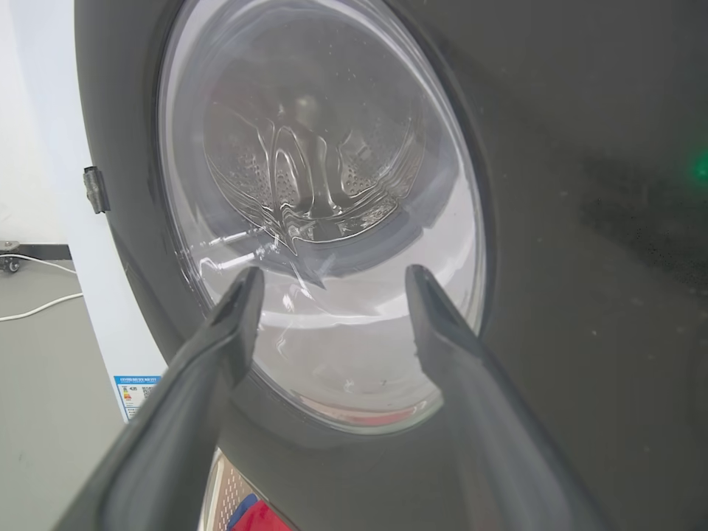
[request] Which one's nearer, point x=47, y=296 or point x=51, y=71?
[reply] point x=51, y=71
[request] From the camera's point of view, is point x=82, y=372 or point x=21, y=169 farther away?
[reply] point x=21, y=169
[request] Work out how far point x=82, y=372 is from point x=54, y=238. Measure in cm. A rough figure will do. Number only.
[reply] 52
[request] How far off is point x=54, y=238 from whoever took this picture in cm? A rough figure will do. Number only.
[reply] 100
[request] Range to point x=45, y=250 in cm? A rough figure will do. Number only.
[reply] 101
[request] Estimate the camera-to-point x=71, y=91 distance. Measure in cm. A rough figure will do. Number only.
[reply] 33
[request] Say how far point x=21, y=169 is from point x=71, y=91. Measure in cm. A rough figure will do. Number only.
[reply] 82
